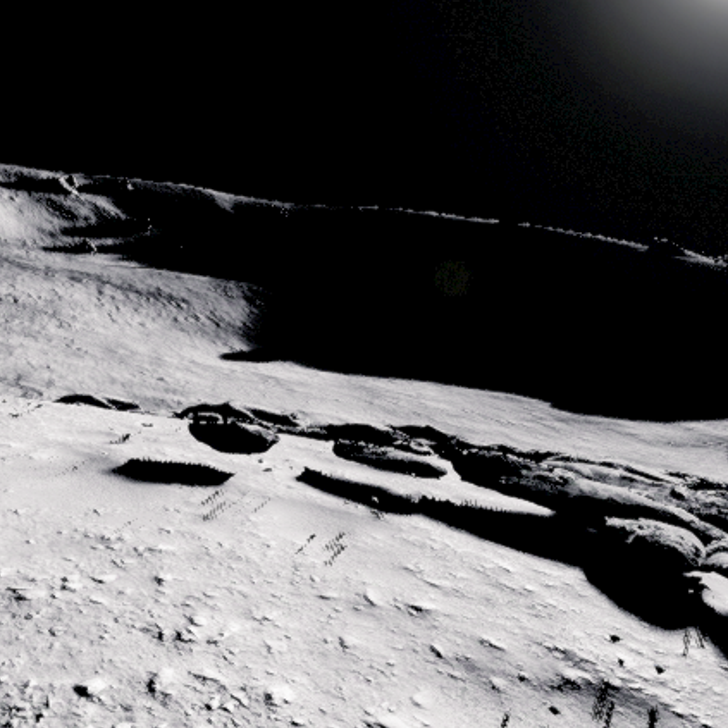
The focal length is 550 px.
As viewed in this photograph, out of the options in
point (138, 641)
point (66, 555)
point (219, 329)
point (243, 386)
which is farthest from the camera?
point (219, 329)

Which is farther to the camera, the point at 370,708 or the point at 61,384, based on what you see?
the point at 61,384

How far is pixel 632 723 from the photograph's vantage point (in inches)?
76.8

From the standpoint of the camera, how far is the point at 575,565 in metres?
3.90

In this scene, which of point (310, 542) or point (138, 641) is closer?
point (138, 641)

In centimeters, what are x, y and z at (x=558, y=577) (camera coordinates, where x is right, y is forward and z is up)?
(127, 354, -140)

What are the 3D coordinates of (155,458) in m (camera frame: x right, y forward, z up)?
(-1.76, 4.66, -0.82)

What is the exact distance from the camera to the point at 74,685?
1578 millimetres

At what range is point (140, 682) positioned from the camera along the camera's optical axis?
1646 millimetres

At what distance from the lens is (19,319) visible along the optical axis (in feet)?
173

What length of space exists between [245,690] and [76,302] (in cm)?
7113

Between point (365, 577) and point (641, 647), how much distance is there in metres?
1.40

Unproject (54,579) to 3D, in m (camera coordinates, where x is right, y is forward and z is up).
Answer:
(-1.25, 2.21, -0.88)

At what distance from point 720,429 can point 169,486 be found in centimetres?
5843

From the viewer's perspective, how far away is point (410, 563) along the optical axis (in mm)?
3225

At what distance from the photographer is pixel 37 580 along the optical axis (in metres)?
2.17

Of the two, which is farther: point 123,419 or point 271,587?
point 123,419

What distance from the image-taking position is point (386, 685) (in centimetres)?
189

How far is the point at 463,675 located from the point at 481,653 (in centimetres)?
24

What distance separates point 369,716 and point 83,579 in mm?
1316

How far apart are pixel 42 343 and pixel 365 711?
51.5 meters

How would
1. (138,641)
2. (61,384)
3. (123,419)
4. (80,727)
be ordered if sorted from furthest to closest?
(61,384)
(123,419)
(138,641)
(80,727)

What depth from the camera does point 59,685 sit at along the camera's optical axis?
157 centimetres
